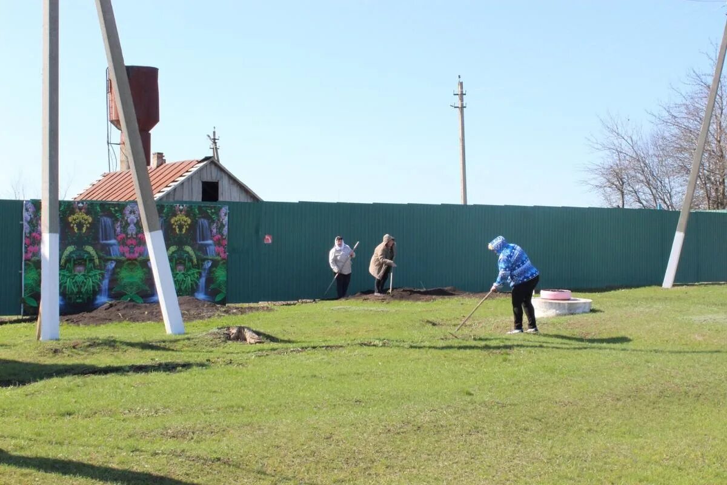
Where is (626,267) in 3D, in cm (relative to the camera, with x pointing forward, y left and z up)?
(2398, -738, -69)

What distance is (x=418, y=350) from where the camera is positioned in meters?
11.0

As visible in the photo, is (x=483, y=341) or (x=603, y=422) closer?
(x=603, y=422)

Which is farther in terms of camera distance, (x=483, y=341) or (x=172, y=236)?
(x=172, y=236)

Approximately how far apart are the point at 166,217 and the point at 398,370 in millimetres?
8591

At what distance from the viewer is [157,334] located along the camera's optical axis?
12273 mm

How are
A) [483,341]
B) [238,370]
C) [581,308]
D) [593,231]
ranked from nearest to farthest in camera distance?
[238,370]
[483,341]
[581,308]
[593,231]

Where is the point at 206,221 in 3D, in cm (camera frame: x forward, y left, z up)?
(1747, 320, 43)

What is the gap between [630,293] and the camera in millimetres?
20734

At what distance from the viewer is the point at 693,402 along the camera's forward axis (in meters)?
8.94

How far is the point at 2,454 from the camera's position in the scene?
597 centimetres

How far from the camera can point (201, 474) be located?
19.4 feet

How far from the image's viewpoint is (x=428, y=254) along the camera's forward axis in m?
21.0

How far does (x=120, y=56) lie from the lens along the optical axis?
459 inches

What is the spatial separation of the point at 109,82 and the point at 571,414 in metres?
22.9

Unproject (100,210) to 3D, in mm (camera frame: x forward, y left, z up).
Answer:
(16234, 4984, 615)

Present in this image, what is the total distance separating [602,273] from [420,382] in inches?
619

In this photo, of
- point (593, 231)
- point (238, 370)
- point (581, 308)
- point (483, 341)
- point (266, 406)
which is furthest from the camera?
point (593, 231)

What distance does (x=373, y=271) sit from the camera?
19.1 metres

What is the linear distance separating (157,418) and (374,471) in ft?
6.91

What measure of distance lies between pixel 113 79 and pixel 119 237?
5357 millimetres

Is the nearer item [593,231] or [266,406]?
[266,406]

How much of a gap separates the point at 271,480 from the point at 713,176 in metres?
31.4
